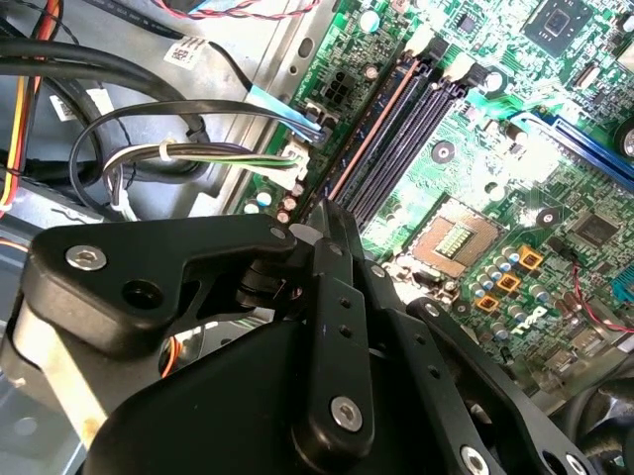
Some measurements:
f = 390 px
Seen from the camera, the surface at (604, 452) lies at a depth of 8 inches.
As far as I can tell, the ram at pixel (342, 183) is 7 inches from the camera.
The distance from the camera to the surface at (118, 214) exceeds that to the surface at (97, 342) by 5 inches.
Measured from the camera, the closer of the surface at (187, 282) and the surface at (608, 92) is the surface at (187, 282).
